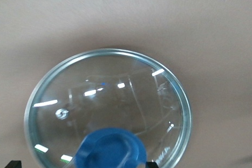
<question>Is it an upward or downward move in the gripper's image to point at the lid at <107, 101>?</question>
<answer>up</answer>
<question>Estimate how far the lid at <107, 101> sits to the left or right of the gripper tips. (Unit: centimetres)</question>
<answer>right 2.0 cm</answer>
<question>What distance separates the lid at <107, 101> from the camera, in centimetres?</question>
<answer>21.8 cm</answer>
